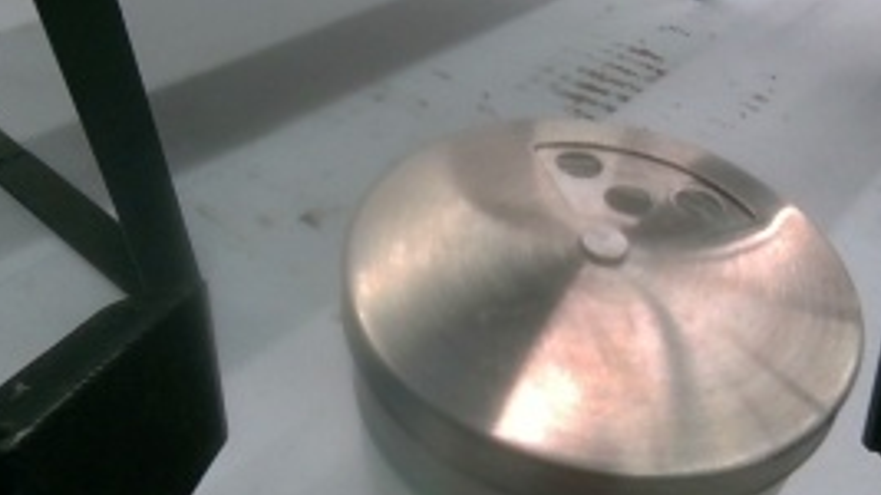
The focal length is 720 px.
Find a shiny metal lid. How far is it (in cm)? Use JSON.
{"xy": [605, 308], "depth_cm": 6.4}
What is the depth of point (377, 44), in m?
0.308
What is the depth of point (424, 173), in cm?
7.6
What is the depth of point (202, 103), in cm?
26.5
